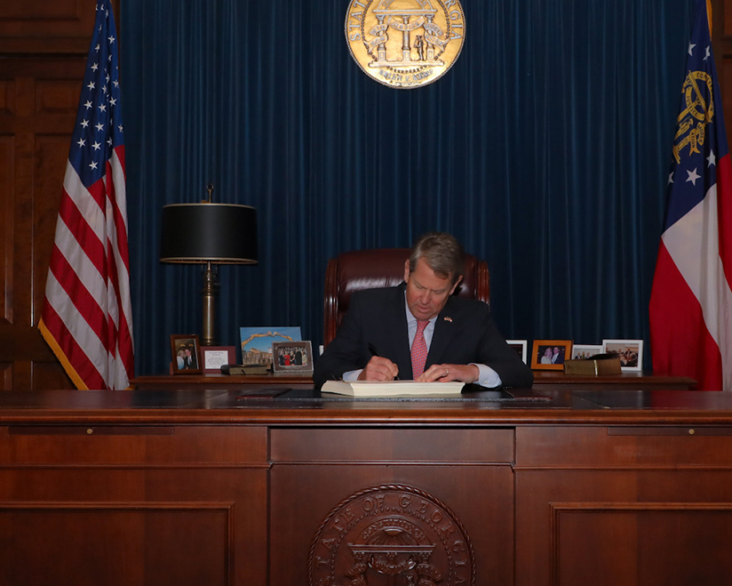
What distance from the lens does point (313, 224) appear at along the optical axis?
3967 millimetres

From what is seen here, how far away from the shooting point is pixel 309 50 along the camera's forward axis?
3.95 metres

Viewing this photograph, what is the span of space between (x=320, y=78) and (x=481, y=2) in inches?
35.8

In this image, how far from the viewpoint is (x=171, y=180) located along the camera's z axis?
3.99 m

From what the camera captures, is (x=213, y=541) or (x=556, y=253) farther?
(x=556, y=253)

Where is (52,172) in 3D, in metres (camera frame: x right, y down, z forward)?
(-1.58, -0.61, 3.94)

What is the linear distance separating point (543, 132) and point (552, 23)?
1.83 ft

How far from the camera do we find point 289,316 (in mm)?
3975

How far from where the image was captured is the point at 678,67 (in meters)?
3.88

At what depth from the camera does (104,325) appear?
372 cm

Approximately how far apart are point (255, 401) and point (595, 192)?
8.00 ft

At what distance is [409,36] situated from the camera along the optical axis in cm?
393

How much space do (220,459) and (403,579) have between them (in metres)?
0.52

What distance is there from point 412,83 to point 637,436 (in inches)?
100

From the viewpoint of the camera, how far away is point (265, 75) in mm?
3967

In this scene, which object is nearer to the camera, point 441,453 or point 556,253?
point 441,453

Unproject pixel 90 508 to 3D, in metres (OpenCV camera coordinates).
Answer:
(-0.65, 0.51, 1.86)

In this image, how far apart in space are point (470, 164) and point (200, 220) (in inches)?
54.2

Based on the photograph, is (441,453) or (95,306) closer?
(441,453)

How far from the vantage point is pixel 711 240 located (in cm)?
356

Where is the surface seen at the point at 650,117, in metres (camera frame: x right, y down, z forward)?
(1.44, -0.89, 3.87)
